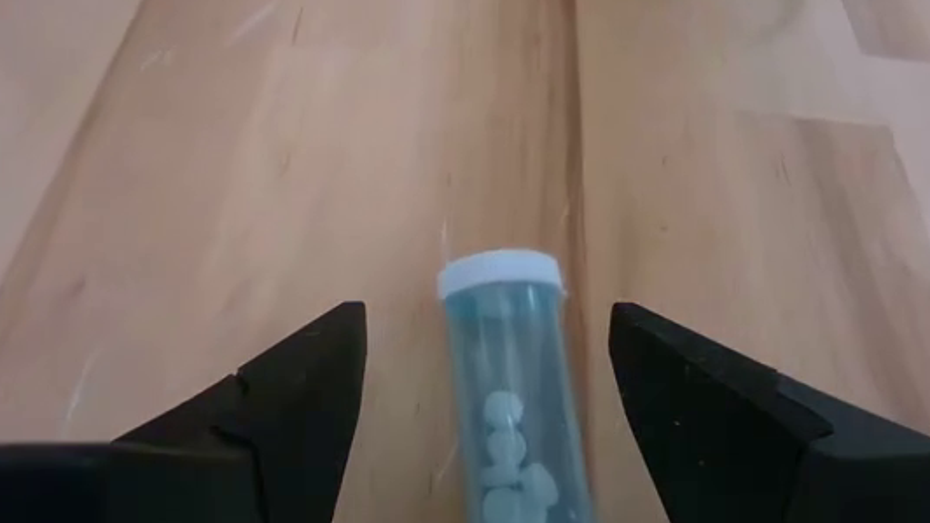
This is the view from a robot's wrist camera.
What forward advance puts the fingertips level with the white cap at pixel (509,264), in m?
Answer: Around 0.007m.
